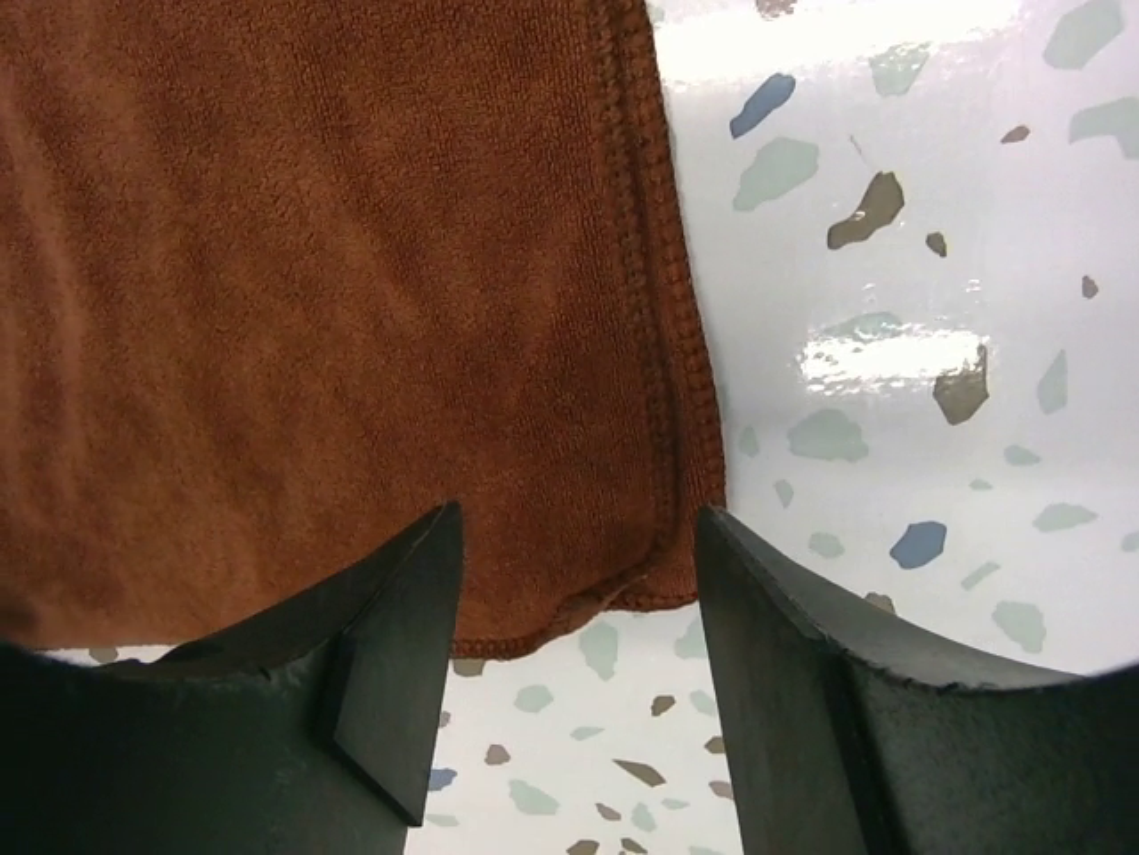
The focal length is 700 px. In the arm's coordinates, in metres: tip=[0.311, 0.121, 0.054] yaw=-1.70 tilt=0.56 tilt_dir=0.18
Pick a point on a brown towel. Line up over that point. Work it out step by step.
Brown towel: at (346, 266)
Spot straight below the gripper: (608, 452)
Error right in the image ~ -0.069 m
Error up in the image ~ 0.049 m
Image right, in the arm's axes = (cos(yaw), sin(yaw)) = (cos(-1.70), sin(-1.70)) = (-0.129, -0.992)
Image up, in the arm's axes = (-sin(yaw), cos(yaw)) = (0.992, -0.129)
Move = error right * image right + error up * image up = -0.069 * (-0.129, -0.992) + 0.049 * (0.992, -0.129) = (0.058, 0.062) m
New position = tip + move = (0.311, 0.121) + (0.058, 0.062) = (0.369, 0.183) m
Distance to move = sqrt(0.058**2 + 0.062**2) = 0.085 m
Lined up before the move (within 0.02 m)? 0.085 >= 0.02, so no
